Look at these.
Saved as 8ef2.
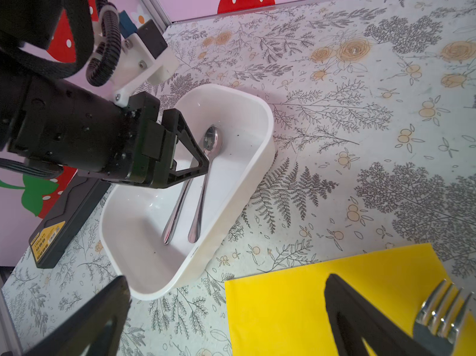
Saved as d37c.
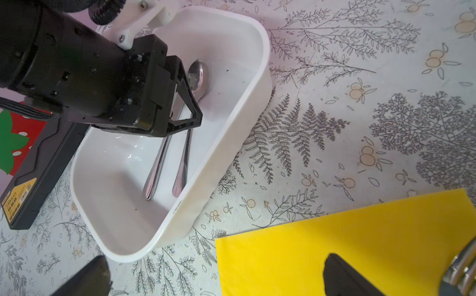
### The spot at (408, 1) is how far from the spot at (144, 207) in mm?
about 348 mm

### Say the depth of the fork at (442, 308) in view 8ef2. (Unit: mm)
about 168 mm

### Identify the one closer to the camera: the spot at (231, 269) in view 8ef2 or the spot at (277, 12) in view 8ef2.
the spot at (231, 269) in view 8ef2

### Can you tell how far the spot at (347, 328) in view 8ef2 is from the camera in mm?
about 84 mm

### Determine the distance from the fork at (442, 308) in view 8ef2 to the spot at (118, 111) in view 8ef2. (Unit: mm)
about 294 mm

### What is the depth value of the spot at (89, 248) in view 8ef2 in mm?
about 339 mm

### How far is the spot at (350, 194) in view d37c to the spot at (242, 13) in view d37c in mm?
about 254 mm

